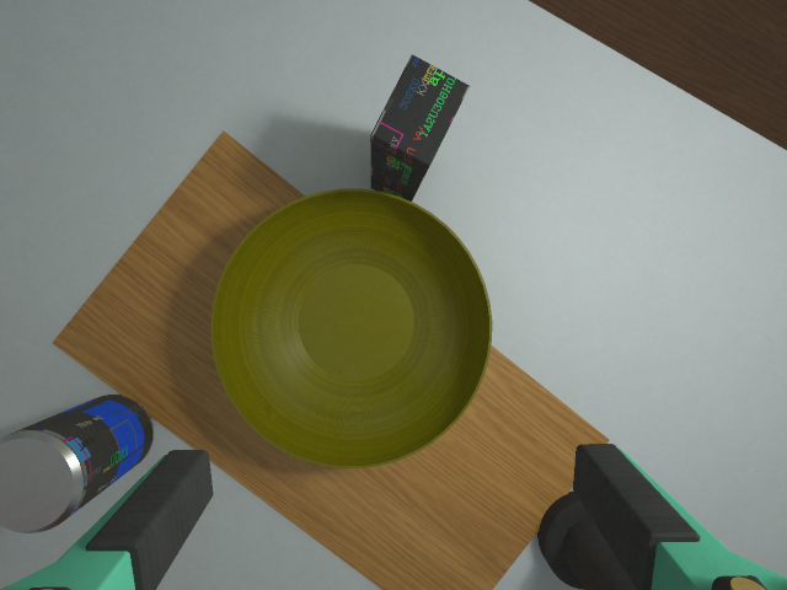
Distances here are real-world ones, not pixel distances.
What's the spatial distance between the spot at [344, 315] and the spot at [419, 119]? 207 mm
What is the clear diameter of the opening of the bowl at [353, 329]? 225 mm
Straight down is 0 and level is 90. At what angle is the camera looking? 3 degrees
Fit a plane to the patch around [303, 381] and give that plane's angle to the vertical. 53 degrees
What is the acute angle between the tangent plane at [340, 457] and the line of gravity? 15 degrees
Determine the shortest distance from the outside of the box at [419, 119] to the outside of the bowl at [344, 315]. 8 mm
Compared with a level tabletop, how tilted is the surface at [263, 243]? 61 degrees
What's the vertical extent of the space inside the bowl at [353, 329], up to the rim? 67 mm
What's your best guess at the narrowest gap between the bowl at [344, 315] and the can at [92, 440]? 100 mm
